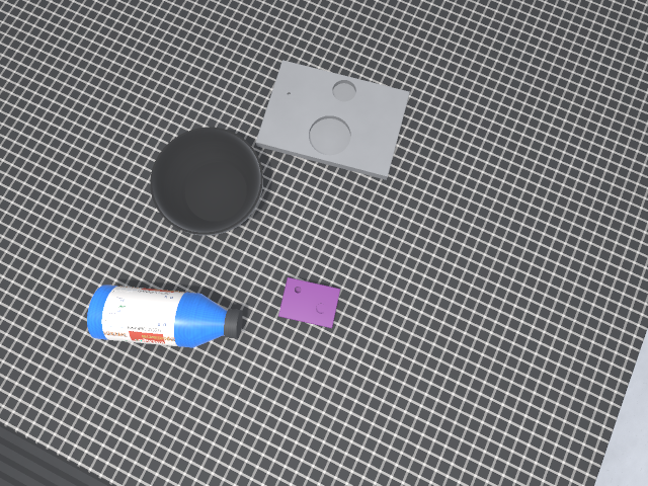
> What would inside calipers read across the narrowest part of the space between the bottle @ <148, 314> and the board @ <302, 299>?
3.8 cm
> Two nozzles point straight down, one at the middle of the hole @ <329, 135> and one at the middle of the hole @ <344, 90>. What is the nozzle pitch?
6.0 cm
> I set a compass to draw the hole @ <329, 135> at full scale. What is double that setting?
5.0 cm
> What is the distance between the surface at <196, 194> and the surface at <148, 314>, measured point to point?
15.2 cm
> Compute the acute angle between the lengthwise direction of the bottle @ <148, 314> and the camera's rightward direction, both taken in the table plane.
5°
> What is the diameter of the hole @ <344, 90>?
2.9 cm
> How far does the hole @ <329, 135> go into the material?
0.7 cm
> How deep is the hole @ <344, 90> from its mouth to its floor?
0.7 cm
